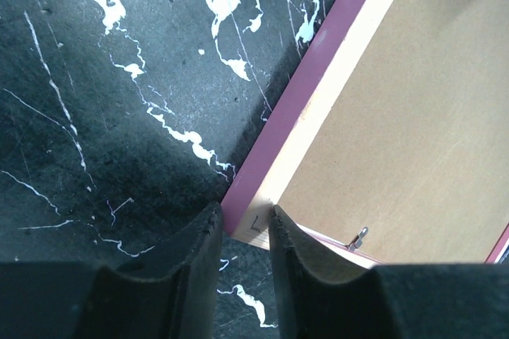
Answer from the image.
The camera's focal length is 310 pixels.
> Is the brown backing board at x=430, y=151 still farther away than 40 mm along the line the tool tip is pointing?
Yes.
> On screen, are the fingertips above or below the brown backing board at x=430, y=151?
The fingertips appear below the brown backing board at x=430, y=151 in the photo.
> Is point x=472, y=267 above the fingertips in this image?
No.
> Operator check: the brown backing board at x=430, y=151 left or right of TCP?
Right, no doubt.
